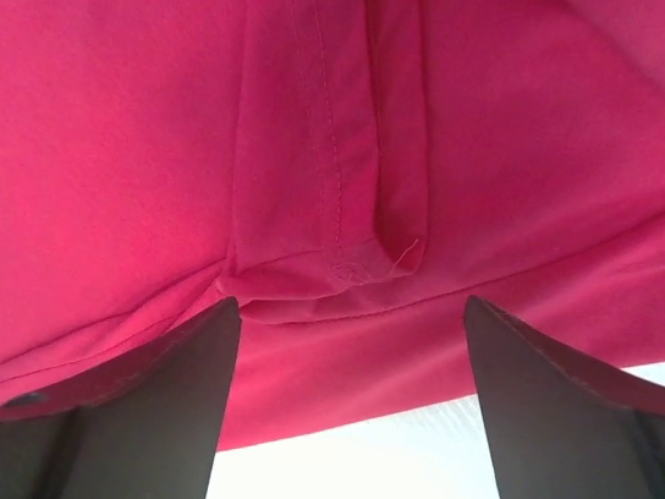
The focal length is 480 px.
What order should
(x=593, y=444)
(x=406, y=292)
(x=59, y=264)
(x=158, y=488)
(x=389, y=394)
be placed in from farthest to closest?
(x=59, y=264) → (x=389, y=394) → (x=406, y=292) → (x=158, y=488) → (x=593, y=444)

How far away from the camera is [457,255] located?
0.153 m

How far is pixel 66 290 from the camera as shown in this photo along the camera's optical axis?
23.3 centimetres

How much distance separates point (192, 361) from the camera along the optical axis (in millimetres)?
107

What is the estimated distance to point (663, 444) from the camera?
0.052 meters

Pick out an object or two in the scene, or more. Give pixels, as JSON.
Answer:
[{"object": "stitched sleeve hem", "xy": [330, 197]}]

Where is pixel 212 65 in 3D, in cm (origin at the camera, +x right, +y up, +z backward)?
(-4.0, 6.1, -15.7)

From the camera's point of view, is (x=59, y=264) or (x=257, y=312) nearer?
(x=257, y=312)

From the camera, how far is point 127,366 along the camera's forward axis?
0.092 m

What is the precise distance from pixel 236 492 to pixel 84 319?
5.63 inches

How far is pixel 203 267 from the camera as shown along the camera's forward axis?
197mm

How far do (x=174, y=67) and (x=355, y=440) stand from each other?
193 millimetres

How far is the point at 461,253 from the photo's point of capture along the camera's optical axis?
0.153m

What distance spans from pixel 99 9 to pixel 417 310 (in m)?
0.150

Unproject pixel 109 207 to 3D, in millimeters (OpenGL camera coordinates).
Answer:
(-91, 17, -198)

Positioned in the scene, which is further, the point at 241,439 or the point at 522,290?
the point at 241,439

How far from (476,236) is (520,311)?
3.2cm

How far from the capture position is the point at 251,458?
27.5cm
